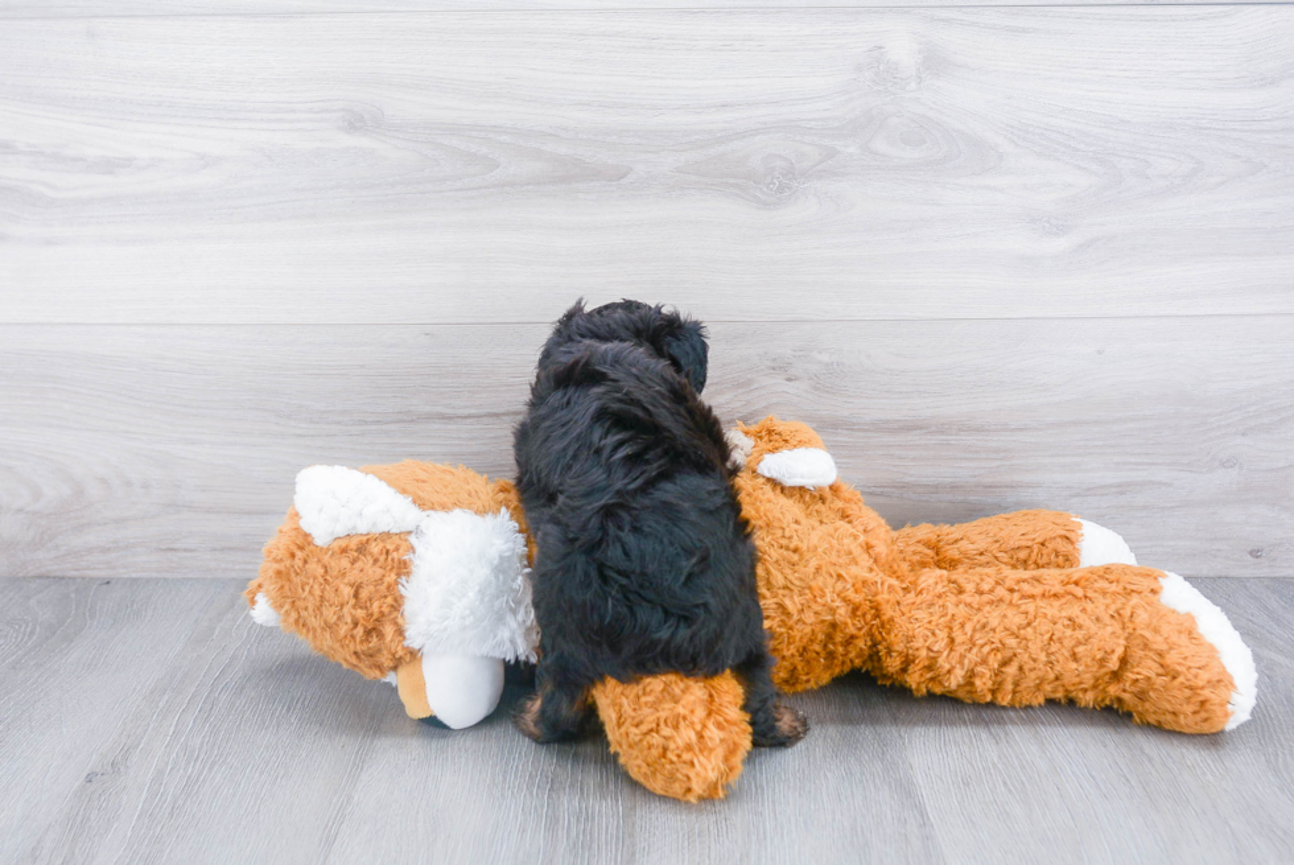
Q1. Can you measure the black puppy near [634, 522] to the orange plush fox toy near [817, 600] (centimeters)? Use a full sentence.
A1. The orange plush fox toy near [817, 600] lies at a distance from the black puppy near [634, 522] of about 16.7 centimetres.

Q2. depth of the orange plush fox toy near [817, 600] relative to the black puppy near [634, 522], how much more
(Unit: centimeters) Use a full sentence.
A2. The orange plush fox toy near [817, 600] is farther from the camera than the black puppy near [634, 522] by 9.6 centimetres.

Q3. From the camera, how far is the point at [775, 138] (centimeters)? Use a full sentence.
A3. From where the picture was taken, the point at [775, 138] is about 78.3 centimetres away.

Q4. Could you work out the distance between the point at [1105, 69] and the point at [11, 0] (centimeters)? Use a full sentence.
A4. Measured point to point, the point at [1105, 69] and the point at [11, 0] are 83.7 centimetres apart.

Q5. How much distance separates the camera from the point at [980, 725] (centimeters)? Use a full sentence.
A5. The camera depth at the point at [980, 725] is 68.8 centimetres.

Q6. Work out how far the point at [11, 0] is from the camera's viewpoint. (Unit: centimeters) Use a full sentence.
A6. In camera coordinates, the point at [11, 0] has a depth of 78.9 centimetres.

